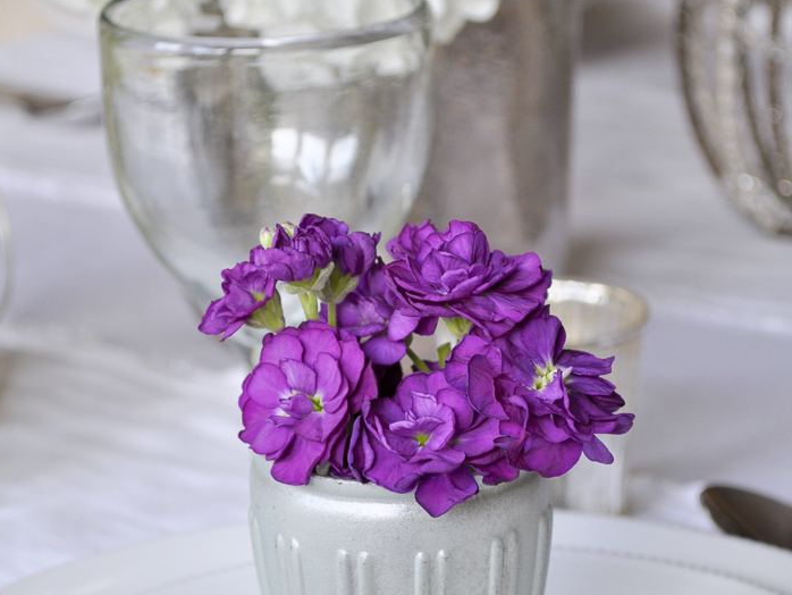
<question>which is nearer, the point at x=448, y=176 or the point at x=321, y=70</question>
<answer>The point at x=321, y=70 is closer to the camera.</answer>
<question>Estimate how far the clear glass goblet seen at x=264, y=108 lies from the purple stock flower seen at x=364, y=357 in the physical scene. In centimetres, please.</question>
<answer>Somewhere around 27.1 cm.</answer>
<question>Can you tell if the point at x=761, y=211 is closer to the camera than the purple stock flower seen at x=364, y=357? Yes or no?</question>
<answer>no</answer>
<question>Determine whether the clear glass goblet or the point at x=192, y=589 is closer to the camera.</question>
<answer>The point at x=192, y=589 sits closer.</answer>
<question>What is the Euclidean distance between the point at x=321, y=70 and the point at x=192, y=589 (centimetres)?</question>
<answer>I get 19.4 cm.</answer>
